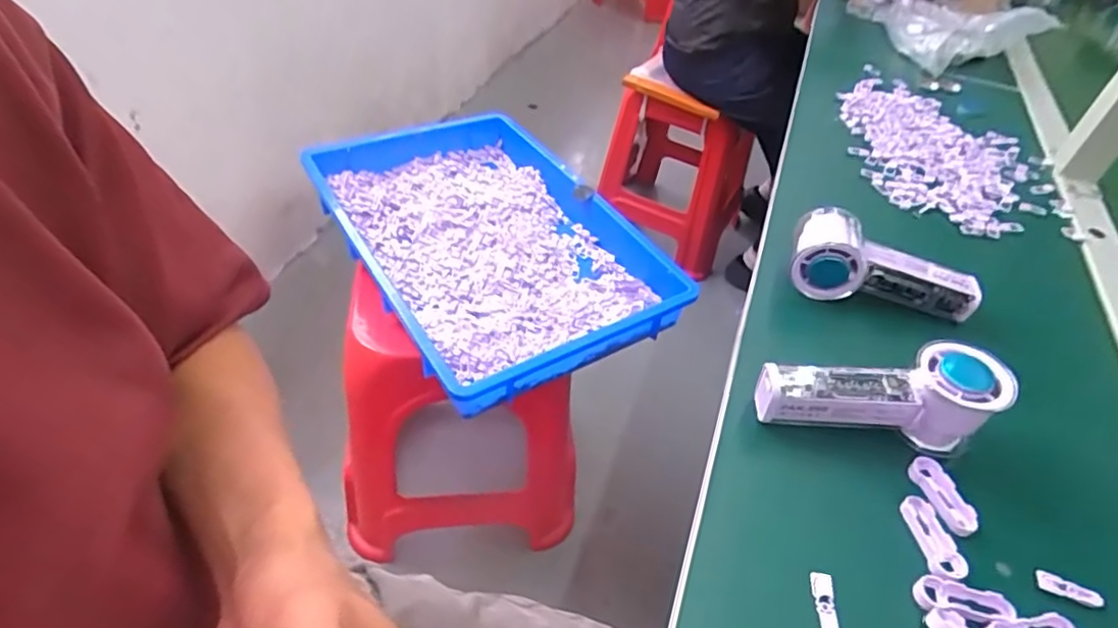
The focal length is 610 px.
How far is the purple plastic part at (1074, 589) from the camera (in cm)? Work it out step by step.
Endpoints: (1035, 577), (1105, 603)
Real span ~ 4.4 cm
Apparent span = sqrt((1105 - 1035)**2 + (603 - 577)**2) = 75 px
Distance = focal length * real span / apparent span = 610 * 4.4 / 75 = 35.8 cm
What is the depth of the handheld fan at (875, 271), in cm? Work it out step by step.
Endpoints: (791, 254), (978, 283)
Real span ~ 16.3 cm
Apparent span = sqrt((978 - 791)**2 + (283 - 254)**2) = 189 px
Distance = focal length * real span / apparent span = 610 * 16.3 / 189 = 52.6 cm
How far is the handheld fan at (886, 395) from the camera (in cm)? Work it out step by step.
Endpoints: (763, 364), (1006, 409)
Real span ~ 17.2 cm
Apparent span = sqrt((1006 - 763)**2 + (409 - 364)**2) = 247 px
Distance = focal length * real span / apparent span = 610 * 17.2 / 247 = 42.5 cm
